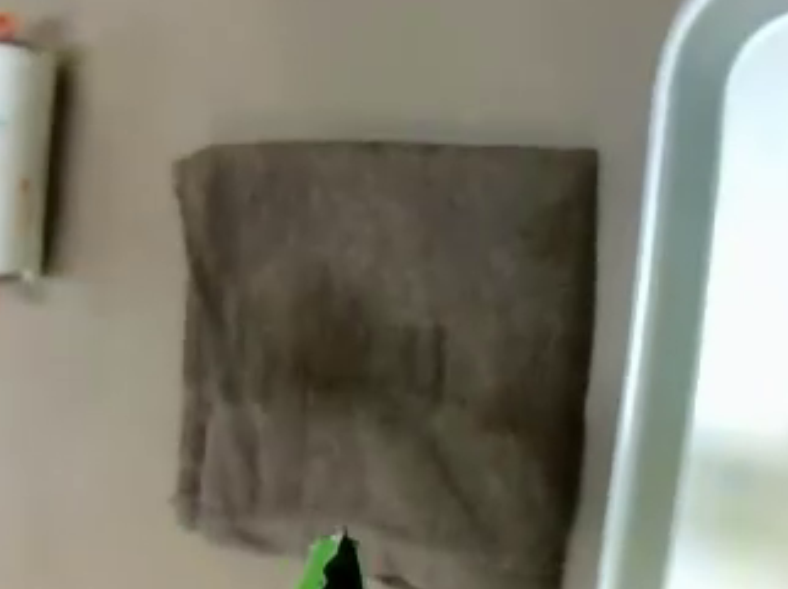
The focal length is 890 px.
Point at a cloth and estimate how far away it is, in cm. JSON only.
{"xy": [387, 365], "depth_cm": 30.3}
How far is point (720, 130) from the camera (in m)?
0.261
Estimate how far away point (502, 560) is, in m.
0.280
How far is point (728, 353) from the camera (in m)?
0.262
